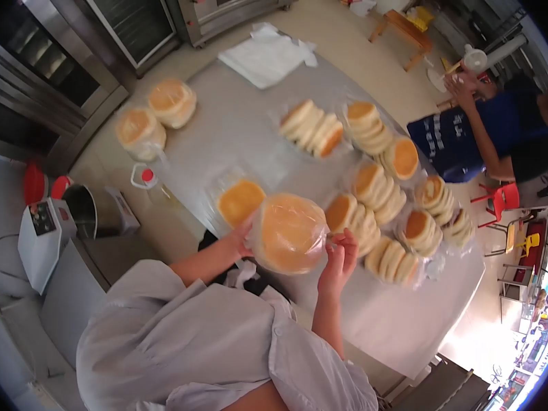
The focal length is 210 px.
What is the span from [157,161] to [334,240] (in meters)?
0.570

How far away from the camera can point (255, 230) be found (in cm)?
39.8

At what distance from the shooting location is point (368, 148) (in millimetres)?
642

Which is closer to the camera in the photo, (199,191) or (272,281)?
(199,191)

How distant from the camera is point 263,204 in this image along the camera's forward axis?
390 mm

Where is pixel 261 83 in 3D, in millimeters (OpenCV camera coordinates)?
(-39, -424, 642)

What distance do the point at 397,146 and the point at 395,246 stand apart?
1.085ft

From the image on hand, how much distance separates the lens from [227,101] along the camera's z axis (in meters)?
0.620

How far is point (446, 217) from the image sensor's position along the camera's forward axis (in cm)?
60.0

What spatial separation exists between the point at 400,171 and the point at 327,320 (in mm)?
522

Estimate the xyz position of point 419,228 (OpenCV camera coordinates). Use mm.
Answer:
(515, 83, 609)

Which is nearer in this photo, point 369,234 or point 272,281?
point 369,234

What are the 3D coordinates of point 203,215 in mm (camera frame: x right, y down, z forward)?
(-205, 29, 589)

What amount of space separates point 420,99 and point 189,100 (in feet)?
11.240

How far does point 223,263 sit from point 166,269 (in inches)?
5.32

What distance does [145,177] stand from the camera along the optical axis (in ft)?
2.838

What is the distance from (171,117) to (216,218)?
0.338 m

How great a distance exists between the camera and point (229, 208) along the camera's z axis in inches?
22.73

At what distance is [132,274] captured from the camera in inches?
10.95

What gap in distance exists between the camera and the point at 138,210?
1.230 metres
